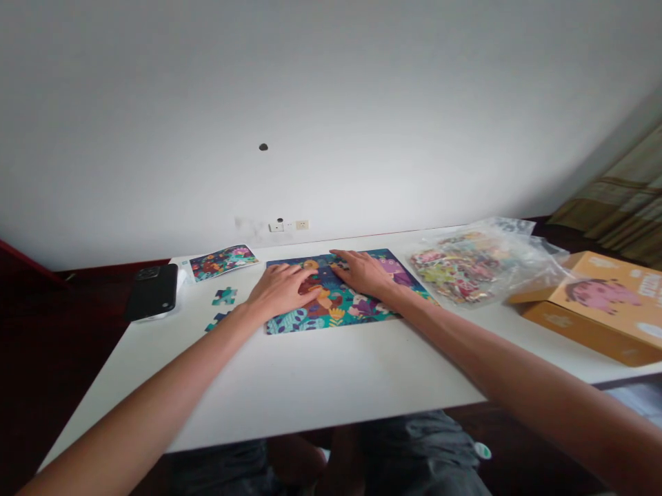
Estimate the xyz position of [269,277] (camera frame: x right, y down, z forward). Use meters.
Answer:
(-0.115, 0.074, 0.386)

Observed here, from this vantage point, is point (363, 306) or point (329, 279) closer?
point (363, 306)

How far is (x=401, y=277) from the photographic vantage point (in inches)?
19.02

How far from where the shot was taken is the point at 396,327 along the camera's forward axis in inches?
14.60

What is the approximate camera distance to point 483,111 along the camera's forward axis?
120.6 cm

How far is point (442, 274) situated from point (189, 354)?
0.46 m

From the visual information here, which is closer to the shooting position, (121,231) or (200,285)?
(200,285)

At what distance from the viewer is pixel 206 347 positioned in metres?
0.27

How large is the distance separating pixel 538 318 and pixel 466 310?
0.10 metres

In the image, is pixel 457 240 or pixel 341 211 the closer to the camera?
pixel 457 240

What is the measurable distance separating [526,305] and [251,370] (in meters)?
0.46

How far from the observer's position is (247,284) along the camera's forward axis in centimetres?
44.5

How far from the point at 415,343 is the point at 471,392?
8.4cm

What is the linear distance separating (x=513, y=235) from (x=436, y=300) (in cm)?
24.1

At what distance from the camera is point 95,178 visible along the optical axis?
1.02 meters

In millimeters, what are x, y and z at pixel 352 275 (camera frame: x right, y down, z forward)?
(38, 70, 425)

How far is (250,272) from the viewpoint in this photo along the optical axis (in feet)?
1.57

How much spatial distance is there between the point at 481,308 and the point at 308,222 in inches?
45.17

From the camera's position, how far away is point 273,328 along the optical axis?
1.170ft

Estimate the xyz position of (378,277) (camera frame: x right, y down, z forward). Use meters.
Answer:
(0.084, 0.070, 0.407)

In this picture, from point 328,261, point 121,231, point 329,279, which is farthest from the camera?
point 121,231

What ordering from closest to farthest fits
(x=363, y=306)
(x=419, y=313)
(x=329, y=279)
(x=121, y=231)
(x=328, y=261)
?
(x=419, y=313) < (x=363, y=306) < (x=329, y=279) < (x=328, y=261) < (x=121, y=231)

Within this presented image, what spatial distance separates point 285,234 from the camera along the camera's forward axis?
1.45 metres
